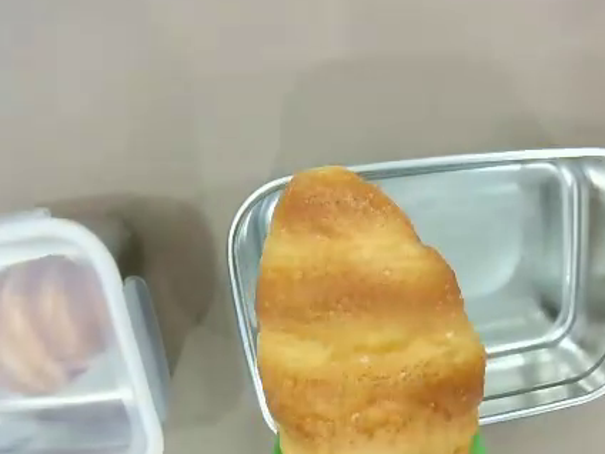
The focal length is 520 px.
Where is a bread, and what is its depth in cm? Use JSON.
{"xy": [371, 353], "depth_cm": 10.2}
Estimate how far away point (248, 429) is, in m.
0.290
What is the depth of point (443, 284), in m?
0.111
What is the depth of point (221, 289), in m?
0.260
